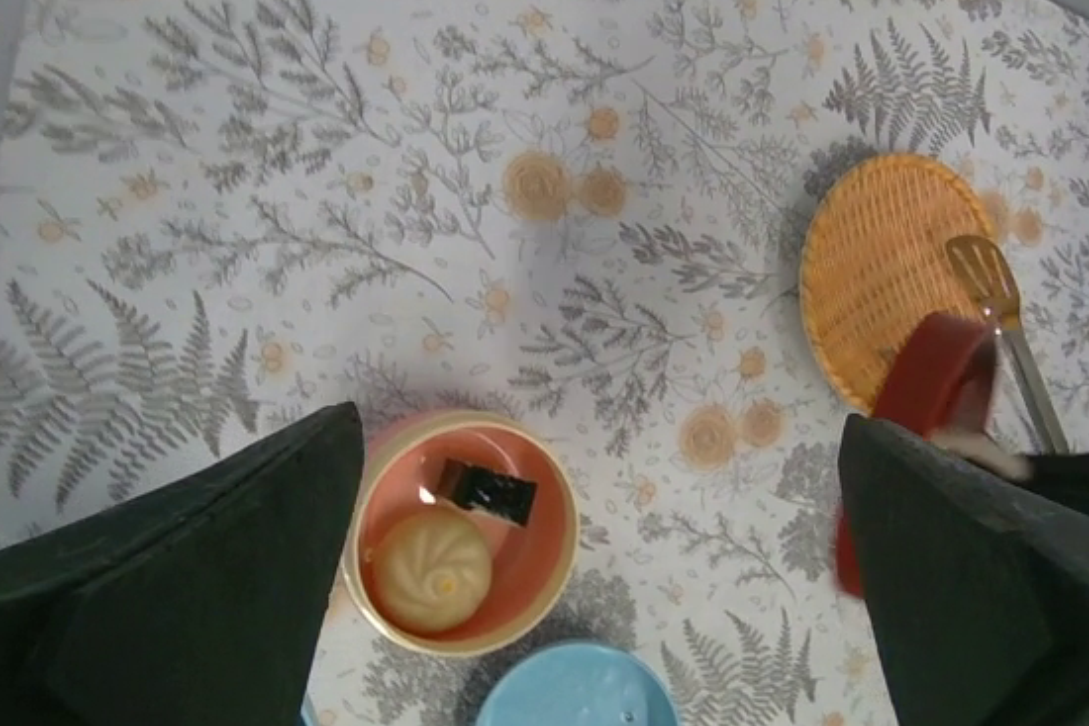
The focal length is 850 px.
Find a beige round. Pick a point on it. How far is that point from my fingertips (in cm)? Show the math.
Where the fingertips would meet: pixel (597, 430), depth ≈ 14.9 cm
Beige round: pixel (428, 570), depth ≈ 40.4 cm
Forward = object depth - fingertip depth = 40.4 - 14.9 = 25.5 cm
Right of the fingertips ≈ -8.4 cm
Down from the fingertips ≈ 9.9 cm
Straight-line distance = √(forward² + right² + down²) = √(25.5² + (-8.4)² + 9.9²) = 28.6 cm
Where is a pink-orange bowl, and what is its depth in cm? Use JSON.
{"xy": [545, 495], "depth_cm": 43.4}
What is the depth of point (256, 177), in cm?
40.6
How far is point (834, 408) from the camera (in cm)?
55.9
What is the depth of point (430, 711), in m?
0.44
